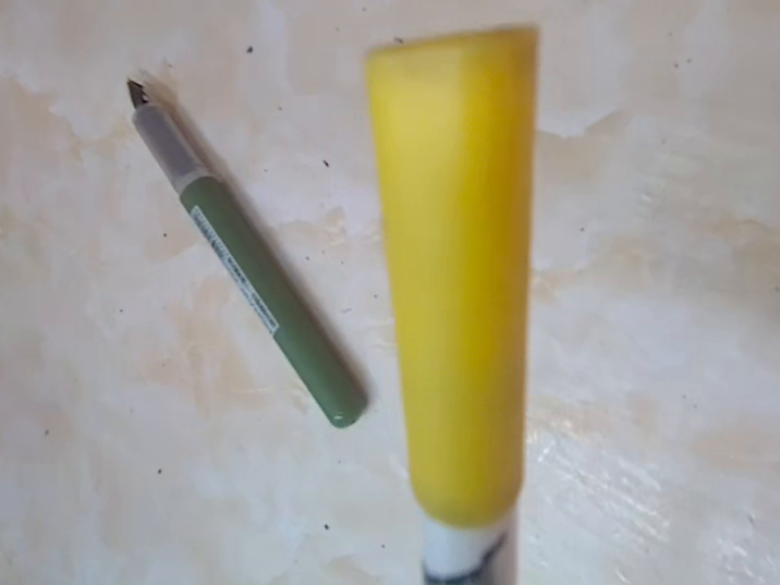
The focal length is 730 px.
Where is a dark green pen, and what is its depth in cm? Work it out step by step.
Location: (214, 210)
Opposite edges: (127, 83), (356, 418)
Size in pixels = sqrt((356 - 127)^2 + (418 - 83)^2) = 406 px
Actual size: about 12.3 cm
Depth = focal length * actual size / size in pixels = 730 * 12.3 / 406 = 22.1 cm
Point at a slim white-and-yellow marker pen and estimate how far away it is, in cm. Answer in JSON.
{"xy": [453, 87], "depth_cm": 5.3}
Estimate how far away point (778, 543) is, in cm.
14.2
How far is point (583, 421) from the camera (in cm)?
16.2
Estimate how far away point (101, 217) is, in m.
0.255
